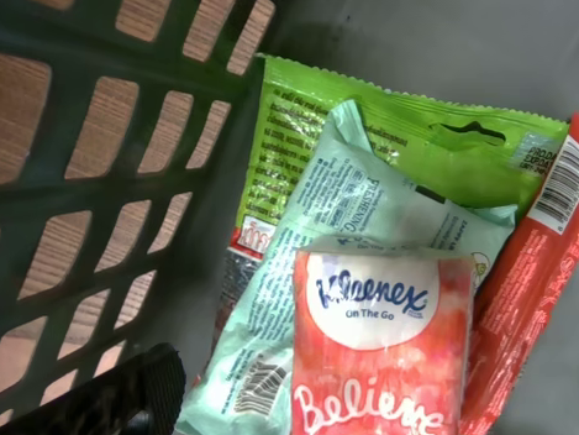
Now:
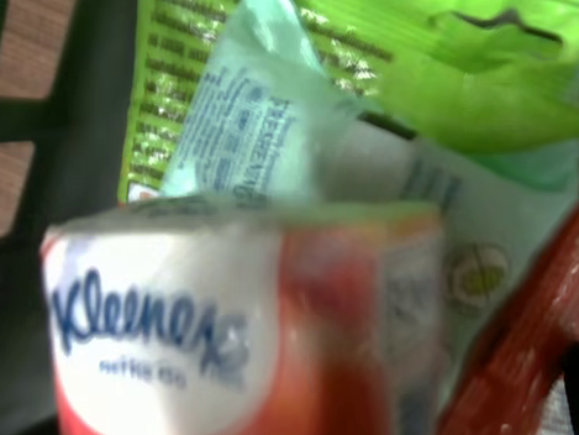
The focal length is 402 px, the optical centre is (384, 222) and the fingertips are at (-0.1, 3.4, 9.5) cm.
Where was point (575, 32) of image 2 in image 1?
[513, 132]
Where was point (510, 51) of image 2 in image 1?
[475, 141]
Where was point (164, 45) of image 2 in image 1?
[273, 134]
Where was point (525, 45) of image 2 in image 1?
[483, 139]
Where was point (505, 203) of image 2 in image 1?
[485, 232]
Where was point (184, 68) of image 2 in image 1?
[283, 147]
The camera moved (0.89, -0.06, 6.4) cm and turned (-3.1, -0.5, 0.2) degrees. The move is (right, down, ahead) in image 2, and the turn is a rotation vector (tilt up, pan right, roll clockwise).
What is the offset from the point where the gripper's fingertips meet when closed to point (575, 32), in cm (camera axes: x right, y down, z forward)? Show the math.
Same point in image 1: (513, 132)
Lens distortion: small
Without the rotation = (513, 132) rotated by (3.1, 0.5, -0.2) degrees = (518, 108)
Disparity in y = 108 - 32 = 76 px
Pixels from centre = 108 - 222 = -114 px
Depth = (focal length * move down - pixels from centre * move ahead) / disparity = (402 * (-0.06) - (-114) * 6.4) / 76 = (-24.12 - (-729.6)) / 76 = 705.48 / 76 = 9.3 cm
Right of the camera = (x - centre x) * depth / focal length = (575 - 384) * 9.3 / 402 = 4.4 cm
Down from the camera = (y - centre y) * depth / focal length = (32 - 222) * 9.3 / 402 = -4.4 cm
From the fingertips = (right, down, depth) - fingertips = (4.4, -4.4, 9.3) - (-0.1, 3.4, 9.5) = (4.5, -7.8, -0.2) cm
Would the fingertips close on that exact spot? no
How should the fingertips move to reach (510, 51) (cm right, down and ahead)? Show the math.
Same point in image 1: (475, 141)
Lens distortion: small
Without the rotation = (475, 141) rotated by (3.1, 0.5, -0.2) degrees = (480, 118)
Disparity in y = 118 - 51 = 67 px
Pixels from centre = 118 - 222 = -104 px
Depth = (focal length * move down - pixels from centre * move ahead) / disparity = (402 * (-0.06) - (-104) * 6.4) / 67 = (-24.12 - (-665.6)) / 67 = 641.48 / 67 = 9.6 cm
Right of the camera = (x - centre x) * depth / focal length = (510 - 384) * 9.6 / 402 = 3.0 cm
Down from the camera = (y - centre y) * depth / focal length = (51 - 222) * 9.6 / 402 = -4.1 cm
From the fingertips = (right, down, depth) - fingertips = (3.0, -4.1, 9.6) - (-0.1, 3.4, 9.5) = (3.1, -7.5, 0.1) cm
Would the fingertips close on that exact spot? no
